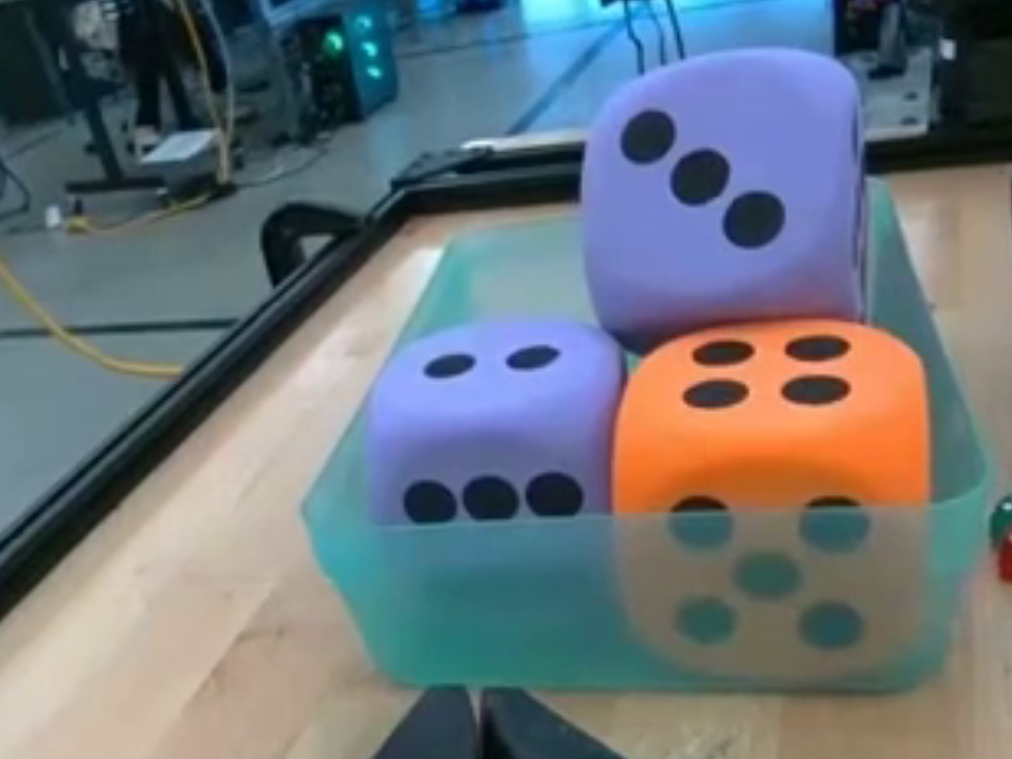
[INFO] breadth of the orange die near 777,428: 0.078 m
